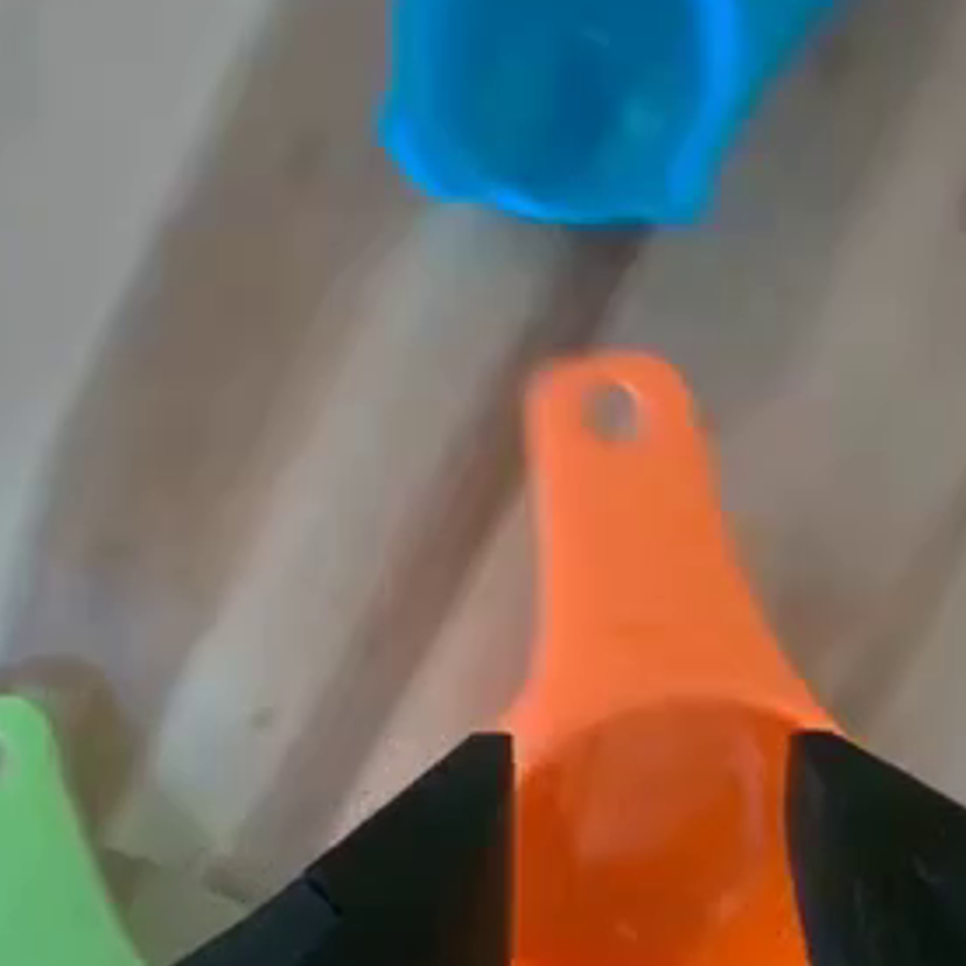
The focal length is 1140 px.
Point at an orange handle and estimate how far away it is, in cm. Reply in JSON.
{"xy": [649, 621], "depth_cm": 19.8}
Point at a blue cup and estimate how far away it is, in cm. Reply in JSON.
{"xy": [589, 61], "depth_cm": 22.0}
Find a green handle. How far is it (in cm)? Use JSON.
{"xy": [29, 946], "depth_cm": 21.6}
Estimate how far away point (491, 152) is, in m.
0.202
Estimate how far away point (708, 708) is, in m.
0.199
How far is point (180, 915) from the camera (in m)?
0.251
